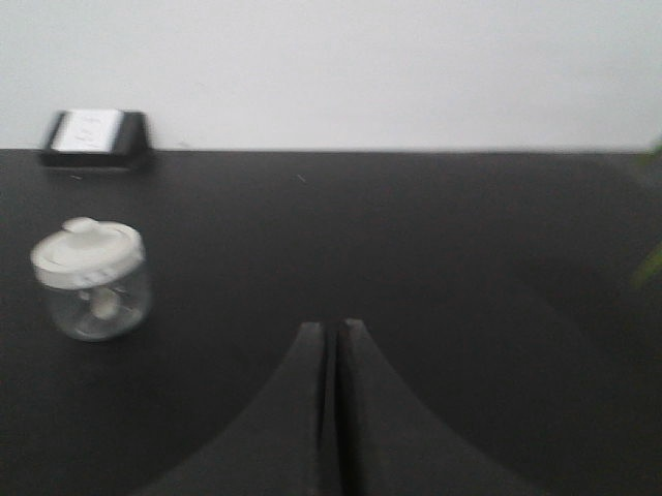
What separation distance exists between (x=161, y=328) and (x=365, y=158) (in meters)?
0.47

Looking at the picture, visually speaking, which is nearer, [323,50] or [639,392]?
[639,392]

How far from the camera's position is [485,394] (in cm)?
37.8

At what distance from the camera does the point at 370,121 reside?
32.88 inches

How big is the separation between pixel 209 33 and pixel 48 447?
0.63m

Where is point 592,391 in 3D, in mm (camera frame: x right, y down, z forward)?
(194, 117, 378)

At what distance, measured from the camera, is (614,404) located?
366mm

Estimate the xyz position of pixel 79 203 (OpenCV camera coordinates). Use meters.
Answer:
(-0.338, -0.040, 0.697)

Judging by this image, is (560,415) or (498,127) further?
(498,127)

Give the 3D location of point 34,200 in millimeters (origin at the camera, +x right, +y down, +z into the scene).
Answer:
(-404, -43, 709)

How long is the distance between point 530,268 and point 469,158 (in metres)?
0.32

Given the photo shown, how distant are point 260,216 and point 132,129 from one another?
32.9cm

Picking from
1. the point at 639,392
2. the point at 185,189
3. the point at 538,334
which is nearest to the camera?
the point at 639,392

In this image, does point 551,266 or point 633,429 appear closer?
point 633,429

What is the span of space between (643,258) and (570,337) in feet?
0.58

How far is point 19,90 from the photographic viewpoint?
858 millimetres

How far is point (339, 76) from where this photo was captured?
80.3 cm

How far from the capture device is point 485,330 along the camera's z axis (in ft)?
1.45

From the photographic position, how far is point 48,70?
0.84m

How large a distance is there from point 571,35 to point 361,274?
51.4 centimetres

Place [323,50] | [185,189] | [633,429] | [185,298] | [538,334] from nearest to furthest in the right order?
[633,429] → [538,334] → [185,298] → [185,189] → [323,50]

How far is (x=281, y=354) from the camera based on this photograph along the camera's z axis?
41.9 centimetres

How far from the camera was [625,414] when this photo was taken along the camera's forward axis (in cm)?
35.9
